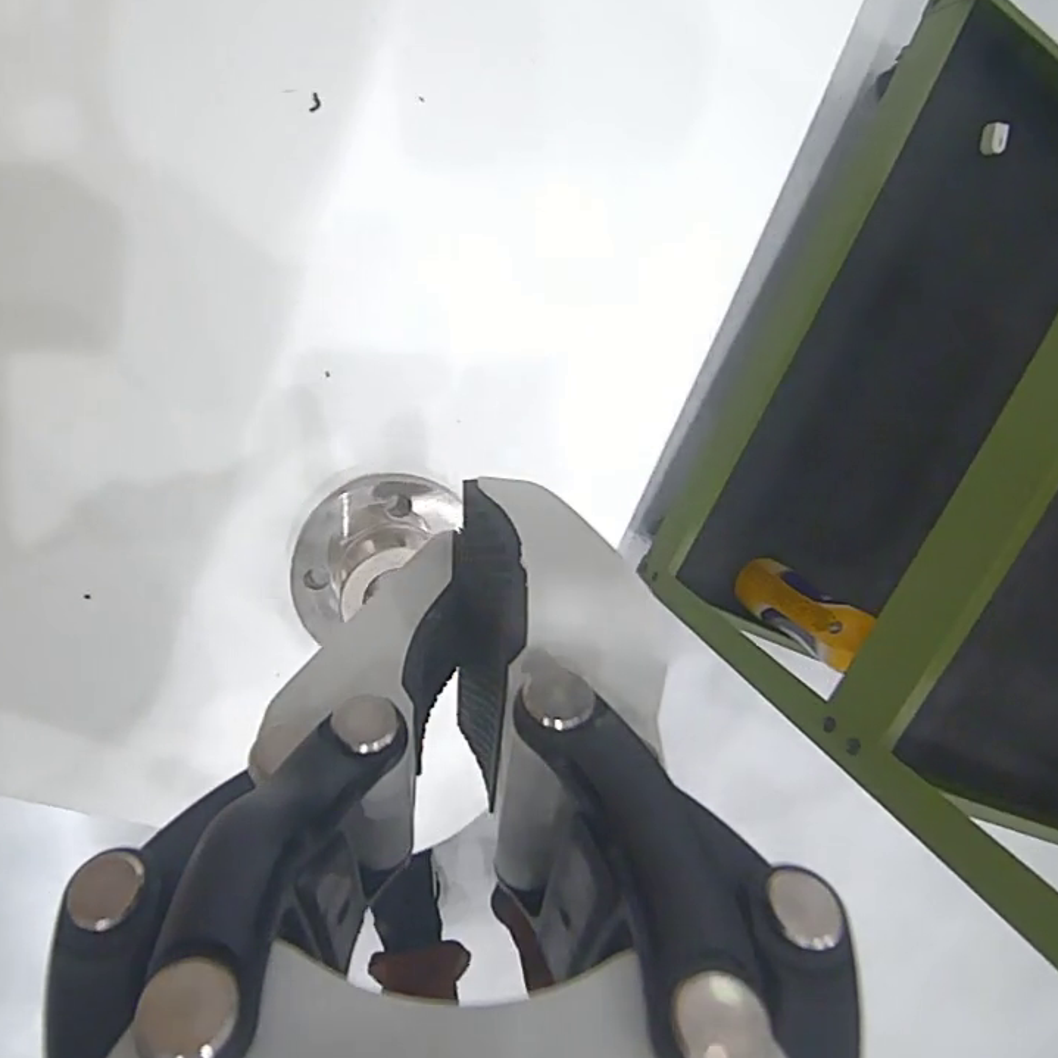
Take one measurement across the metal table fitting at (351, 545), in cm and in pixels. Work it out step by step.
Actual span: about 4.8 cm
Edges: (292, 598), (426, 478)
Span in the image = sqrt((426 - 292)^2 + (598 - 478)^2) = 180 px
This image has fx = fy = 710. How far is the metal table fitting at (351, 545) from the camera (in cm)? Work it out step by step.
Distance from the camera = focal length * actual span / span in the image = 710 * 4.8 / 180 = 18.9 cm
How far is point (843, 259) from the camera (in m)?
0.663
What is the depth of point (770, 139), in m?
0.176
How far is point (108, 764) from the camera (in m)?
0.205
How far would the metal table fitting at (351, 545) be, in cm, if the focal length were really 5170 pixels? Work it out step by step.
Distance from the camera = focal length * actual span / span in the image = 5170 * 4.8 / 180 = 137.9 cm
